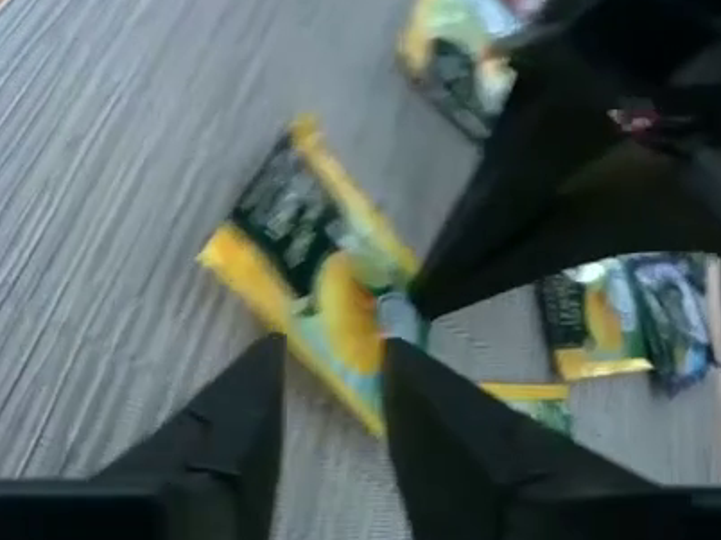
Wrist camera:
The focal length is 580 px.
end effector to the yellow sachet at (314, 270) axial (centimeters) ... 3.8
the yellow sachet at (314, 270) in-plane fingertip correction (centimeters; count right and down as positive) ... (-0.5, -0.5)
